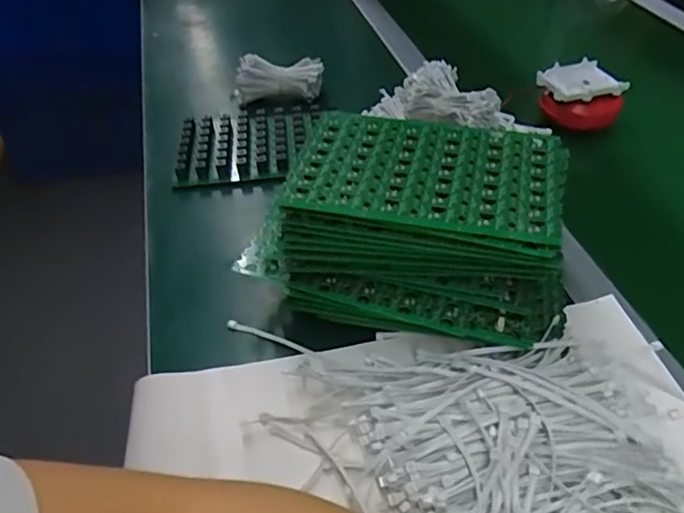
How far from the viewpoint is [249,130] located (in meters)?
0.634

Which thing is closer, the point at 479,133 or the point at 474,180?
the point at 474,180

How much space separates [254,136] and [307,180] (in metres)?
0.268

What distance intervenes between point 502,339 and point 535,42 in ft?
3.596

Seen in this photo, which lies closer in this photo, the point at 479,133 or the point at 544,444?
the point at 544,444

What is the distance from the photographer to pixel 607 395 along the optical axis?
0.373 meters

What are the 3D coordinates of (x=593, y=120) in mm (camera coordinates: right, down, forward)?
(286, -154, 643)

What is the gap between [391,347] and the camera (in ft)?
1.420

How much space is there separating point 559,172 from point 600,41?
92.4cm

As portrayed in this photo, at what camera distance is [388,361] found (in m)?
0.412

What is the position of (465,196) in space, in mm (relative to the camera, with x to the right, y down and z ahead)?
(81, -39, 370)

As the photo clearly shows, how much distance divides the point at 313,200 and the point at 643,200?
559mm

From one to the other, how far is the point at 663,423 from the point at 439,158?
23.7 centimetres

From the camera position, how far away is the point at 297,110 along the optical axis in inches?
25.76

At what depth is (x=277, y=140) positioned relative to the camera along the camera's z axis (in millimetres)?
625

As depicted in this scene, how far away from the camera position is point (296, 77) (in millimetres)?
673

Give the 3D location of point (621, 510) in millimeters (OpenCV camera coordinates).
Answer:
(166, 151, 334)

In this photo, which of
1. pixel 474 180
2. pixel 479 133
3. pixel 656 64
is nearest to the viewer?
pixel 474 180

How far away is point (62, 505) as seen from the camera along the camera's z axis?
0.872 ft

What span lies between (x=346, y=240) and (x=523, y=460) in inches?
6.95

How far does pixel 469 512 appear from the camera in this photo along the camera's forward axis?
0.335 meters

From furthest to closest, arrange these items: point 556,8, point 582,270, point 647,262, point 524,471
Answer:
point 556,8
point 647,262
point 582,270
point 524,471

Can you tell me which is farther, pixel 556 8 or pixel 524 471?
pixel 556 8
